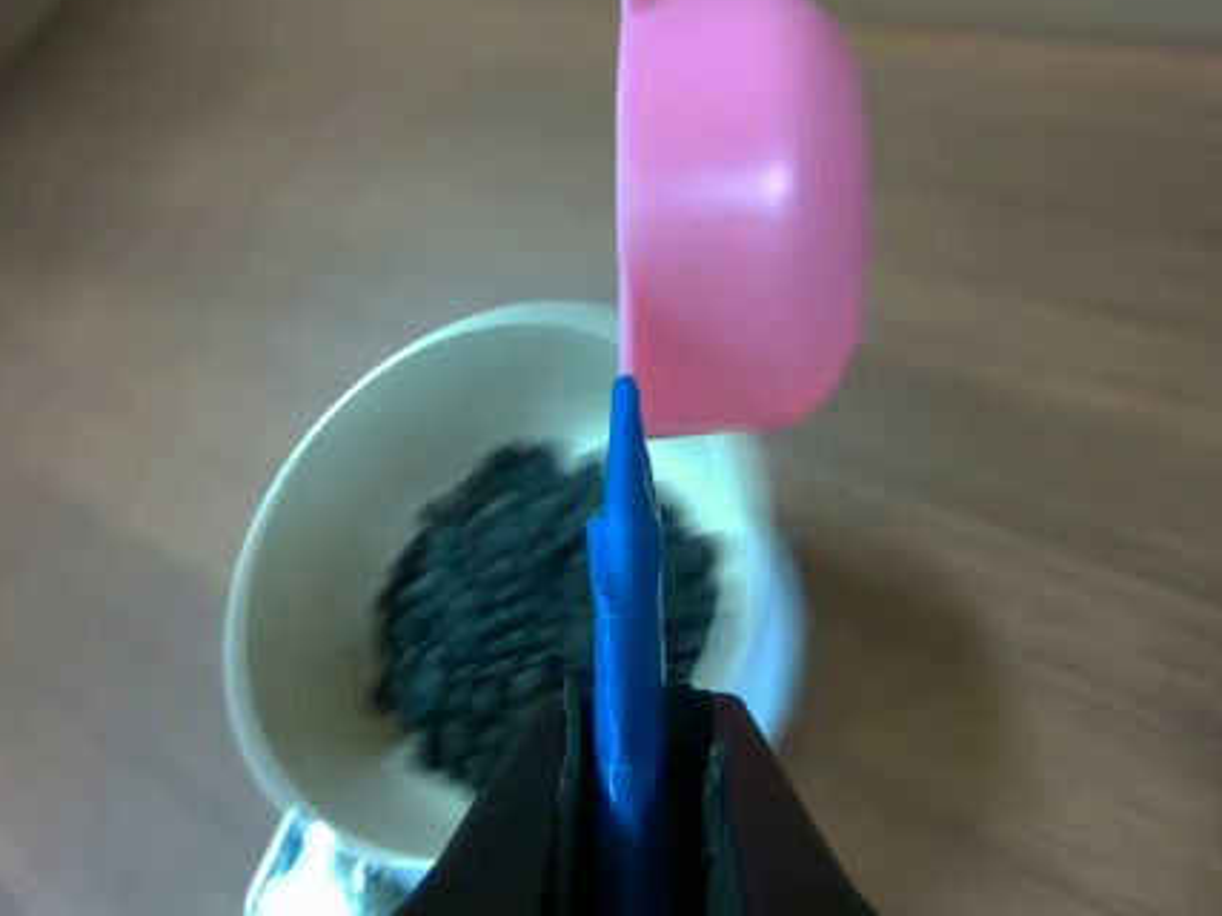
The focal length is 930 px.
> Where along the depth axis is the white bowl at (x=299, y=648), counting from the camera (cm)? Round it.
30 cm
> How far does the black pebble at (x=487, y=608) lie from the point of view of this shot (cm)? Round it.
30 cm
